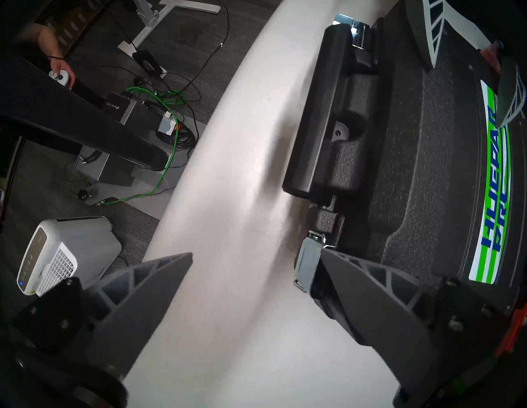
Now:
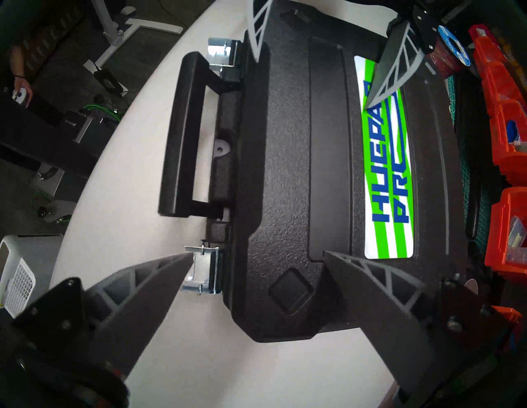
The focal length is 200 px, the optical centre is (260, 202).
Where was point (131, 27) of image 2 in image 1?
[166, 7]
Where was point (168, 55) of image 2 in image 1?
[263, 34]
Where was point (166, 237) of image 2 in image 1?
[271, 236]
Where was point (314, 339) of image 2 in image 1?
hidden
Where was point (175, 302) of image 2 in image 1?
[278, 302]
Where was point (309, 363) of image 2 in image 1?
hidden
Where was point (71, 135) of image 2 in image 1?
[115, 117]
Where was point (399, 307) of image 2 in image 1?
on the gripper
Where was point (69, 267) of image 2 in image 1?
hidden
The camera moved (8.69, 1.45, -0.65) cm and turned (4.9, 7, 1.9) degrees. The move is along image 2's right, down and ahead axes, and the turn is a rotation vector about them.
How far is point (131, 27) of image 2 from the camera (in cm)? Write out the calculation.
Same point in image 1: (166, 7)
Lens distortion: too large to triangulate
Depth by eye ≈ 108.6 cm
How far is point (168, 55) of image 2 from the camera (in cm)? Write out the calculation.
Same point in image 1: (263, 34)
Lens distortion: too large to triangulate
Depth by eye ≈ 23.0 cm
